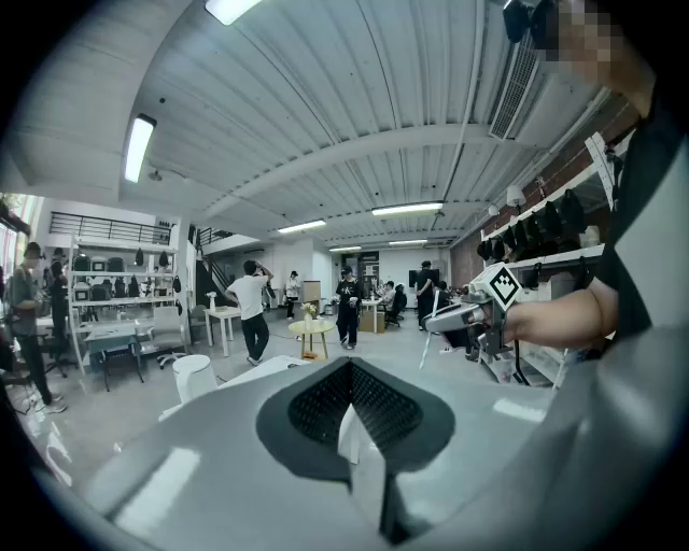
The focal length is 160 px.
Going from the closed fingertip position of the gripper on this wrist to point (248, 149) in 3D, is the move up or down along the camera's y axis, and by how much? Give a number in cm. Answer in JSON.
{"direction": "up", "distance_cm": 160.3}

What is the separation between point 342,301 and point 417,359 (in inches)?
62.40

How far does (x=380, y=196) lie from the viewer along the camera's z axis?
287.1cm

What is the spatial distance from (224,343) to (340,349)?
206.3 centimetres

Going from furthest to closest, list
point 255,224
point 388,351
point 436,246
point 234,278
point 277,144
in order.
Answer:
point 234,278, point 436,246, point 255,224, point 388,351, point 277,144

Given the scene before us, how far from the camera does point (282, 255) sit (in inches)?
213.79

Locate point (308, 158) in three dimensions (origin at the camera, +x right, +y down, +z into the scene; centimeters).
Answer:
(-45.6, -146.4, 172.4)

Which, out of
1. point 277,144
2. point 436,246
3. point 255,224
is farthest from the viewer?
point 436,246

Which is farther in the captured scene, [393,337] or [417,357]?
[393,337]

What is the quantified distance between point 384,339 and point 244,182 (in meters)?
3.95

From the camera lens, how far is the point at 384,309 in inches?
164.98

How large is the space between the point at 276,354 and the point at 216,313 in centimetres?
126.4

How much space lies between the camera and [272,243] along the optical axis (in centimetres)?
554.1

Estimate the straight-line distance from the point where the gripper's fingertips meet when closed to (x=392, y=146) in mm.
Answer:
2015

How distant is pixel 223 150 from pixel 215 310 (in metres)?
2.63

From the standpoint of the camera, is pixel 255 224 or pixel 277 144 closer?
pixel 277 144

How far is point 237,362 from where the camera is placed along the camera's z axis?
215.0 centimetres

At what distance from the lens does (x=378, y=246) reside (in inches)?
202.21

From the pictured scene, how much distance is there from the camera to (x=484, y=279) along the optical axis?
0.23 meters

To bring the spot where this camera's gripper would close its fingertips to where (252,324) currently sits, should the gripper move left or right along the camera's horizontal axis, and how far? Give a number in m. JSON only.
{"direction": "left", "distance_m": 1.335}

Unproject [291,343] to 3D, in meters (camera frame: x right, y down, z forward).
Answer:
(-1.109, 1.371, 3.101)

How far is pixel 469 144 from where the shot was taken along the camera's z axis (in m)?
1.32

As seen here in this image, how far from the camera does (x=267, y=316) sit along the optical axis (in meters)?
4.87

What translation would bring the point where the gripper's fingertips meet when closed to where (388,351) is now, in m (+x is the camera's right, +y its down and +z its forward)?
(0.759, 1.289, 2.621)

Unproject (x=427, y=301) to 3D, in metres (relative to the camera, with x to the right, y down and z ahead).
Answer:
(1.993, 0.602, 3.665)

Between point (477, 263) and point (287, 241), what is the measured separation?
5.58 meters

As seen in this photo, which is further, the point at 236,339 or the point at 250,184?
the point at 236,339
